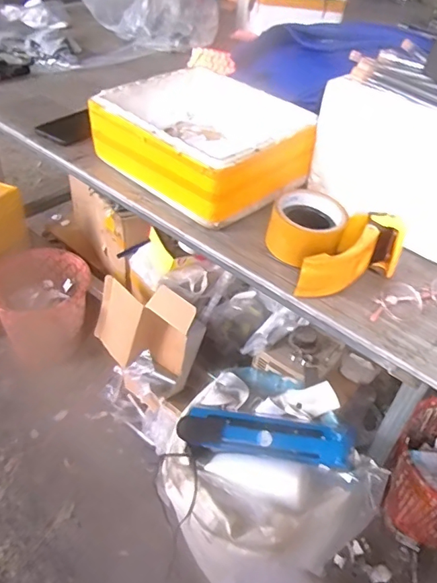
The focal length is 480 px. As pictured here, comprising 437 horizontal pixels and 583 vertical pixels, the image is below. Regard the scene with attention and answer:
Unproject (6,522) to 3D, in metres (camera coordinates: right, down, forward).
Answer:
(-0.481, 0.523, 1.101)

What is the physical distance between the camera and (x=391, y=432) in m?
0.91

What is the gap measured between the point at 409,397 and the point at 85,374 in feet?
3.00

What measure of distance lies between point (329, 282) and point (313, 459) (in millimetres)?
385

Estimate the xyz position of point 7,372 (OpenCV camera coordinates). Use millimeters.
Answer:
(-611, 234, 1400)

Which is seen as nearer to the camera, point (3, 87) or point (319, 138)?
point (319, 138)

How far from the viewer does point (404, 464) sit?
3.405ft

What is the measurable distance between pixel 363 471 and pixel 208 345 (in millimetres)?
563

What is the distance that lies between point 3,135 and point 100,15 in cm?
103.8

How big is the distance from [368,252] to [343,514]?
1.542ft

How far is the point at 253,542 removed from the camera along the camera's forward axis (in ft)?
2.44

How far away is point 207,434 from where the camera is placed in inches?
30.53

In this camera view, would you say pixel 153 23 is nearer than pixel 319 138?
No

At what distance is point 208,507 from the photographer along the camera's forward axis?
771mm

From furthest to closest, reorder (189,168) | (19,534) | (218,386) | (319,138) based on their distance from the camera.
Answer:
(19,534)
(218,386)
(319,138)
(189,168)

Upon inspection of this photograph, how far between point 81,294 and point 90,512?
1.900 feet

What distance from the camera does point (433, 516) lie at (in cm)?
104.1

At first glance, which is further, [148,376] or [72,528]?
[148,376]

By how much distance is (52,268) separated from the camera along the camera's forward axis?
1.44 meters

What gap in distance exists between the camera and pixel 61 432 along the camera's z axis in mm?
1283

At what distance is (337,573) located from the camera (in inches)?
42.15

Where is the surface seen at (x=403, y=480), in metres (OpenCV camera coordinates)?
(0.413, 0.423, 1.087)

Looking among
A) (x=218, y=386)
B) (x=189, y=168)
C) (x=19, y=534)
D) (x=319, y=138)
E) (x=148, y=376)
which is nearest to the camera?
(x=189, y=168)
